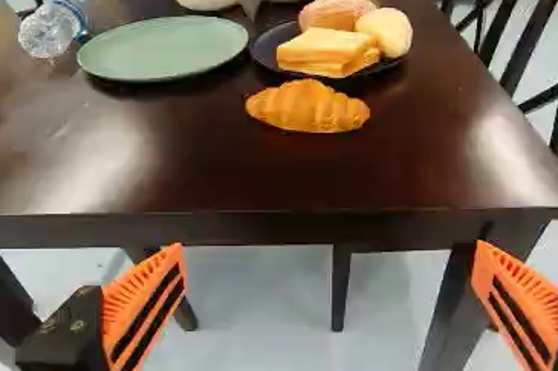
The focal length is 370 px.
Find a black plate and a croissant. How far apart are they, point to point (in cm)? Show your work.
Black plate: at (265, 46), depth ≈ 58.0 cm
Croissant: at (309, 107), depth ≈ 39.8 cm
Gap across the image ≈ 15.1 cm
Depth gap = 58.0 - 39.8 = 18.2 cm
Total distance = √(gap across the image² + depth gap²) = √(15.1² + 18.2²) = 23.6 cm
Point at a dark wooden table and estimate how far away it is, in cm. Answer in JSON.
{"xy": [436, 145], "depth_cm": 39.3}
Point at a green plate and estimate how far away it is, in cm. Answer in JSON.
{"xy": [164, 49], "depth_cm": 57.7}
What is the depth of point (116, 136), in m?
0.41
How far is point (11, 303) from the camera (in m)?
0.49
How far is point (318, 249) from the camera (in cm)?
112.3
